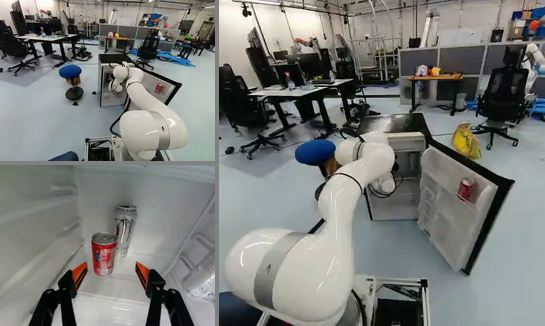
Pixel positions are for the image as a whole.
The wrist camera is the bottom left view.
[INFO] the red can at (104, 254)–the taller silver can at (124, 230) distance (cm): 8.5
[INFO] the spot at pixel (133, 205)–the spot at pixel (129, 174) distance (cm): 6.9
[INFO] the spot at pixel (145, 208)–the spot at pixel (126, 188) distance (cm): 7.5
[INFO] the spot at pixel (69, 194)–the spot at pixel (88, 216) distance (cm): 7.8
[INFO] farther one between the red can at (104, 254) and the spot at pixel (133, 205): spot at pixel (133, 205)
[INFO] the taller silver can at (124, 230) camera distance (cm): 20.4
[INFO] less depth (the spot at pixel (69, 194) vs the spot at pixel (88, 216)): spot at pixel (69, 194)
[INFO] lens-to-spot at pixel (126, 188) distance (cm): 20.9
